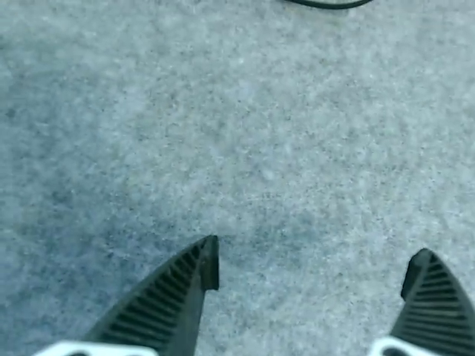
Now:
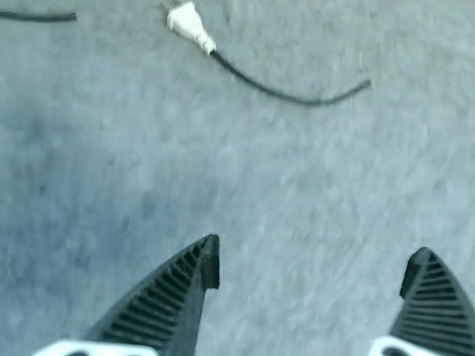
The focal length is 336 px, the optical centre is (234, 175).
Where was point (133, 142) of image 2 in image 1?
[124, 58]
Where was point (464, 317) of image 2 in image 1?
on the gripper
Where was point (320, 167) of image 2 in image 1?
[355, 81]
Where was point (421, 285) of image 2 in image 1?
on the gripper
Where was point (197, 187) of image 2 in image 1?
[203, 108]
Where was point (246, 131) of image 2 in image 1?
[260, 43]
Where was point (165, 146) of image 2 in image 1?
[162, 62]
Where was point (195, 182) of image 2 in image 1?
[201, 103]
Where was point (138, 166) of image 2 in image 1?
[131, 85]
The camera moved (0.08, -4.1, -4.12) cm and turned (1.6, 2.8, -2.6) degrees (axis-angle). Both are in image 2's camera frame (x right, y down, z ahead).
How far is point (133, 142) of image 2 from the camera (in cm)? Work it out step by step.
In image 1: (124, 58)
Lens distortion: small
With the camera's turn undone = (124, 58) rotated by (-1.6, -2.8, 2.6) degrees = (112, 61)
Disparity in y = 61 - 142 = -81 px
Pixels from centre = 61 - 175 = -114 px
Depth = (focal length × move down - pixels from centre × move ahead) / disparity = (336 × (-4.1) - (-114) × (-4.12)) / (-81) = (-1377.6 - 469.68) / (-81) = -1847.28 / (-81) = 22.8 cm
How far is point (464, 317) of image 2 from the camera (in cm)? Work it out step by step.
In image 1: it moves with the camera, so can't triangulate
Estimated depth ≈ 8.1 cm
